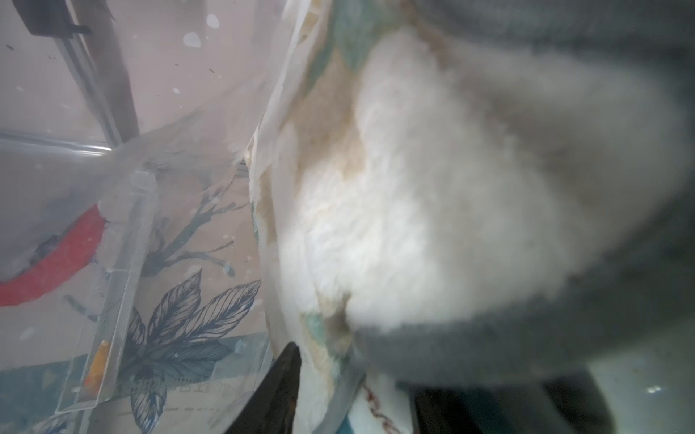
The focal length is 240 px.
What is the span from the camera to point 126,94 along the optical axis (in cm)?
55.4

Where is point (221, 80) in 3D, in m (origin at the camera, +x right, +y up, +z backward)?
(-0.293, 0.290, -0.561)

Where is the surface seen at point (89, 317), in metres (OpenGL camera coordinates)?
(-0.564, -0.209, -0.529)

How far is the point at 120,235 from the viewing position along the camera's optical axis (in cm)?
60.8

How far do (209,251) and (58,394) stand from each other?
0.354 metres

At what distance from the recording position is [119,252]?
0.573 meters

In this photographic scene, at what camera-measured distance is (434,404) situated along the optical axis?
2.58 inches

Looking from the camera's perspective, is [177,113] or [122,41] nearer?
[122,41]

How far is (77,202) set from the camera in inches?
23.48

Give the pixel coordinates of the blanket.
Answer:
(414, 188)

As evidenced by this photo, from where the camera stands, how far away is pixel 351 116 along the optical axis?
0.068 meters

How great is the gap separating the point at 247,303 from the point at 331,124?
0.694 meters

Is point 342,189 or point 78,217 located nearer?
point 342,189

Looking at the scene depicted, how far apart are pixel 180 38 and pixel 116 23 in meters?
0.099

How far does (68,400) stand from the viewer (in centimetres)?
43.9

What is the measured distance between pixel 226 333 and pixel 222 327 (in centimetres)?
1.7

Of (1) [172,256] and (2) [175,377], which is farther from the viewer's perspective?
(1) [172,256]

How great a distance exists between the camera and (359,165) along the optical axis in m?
0.066
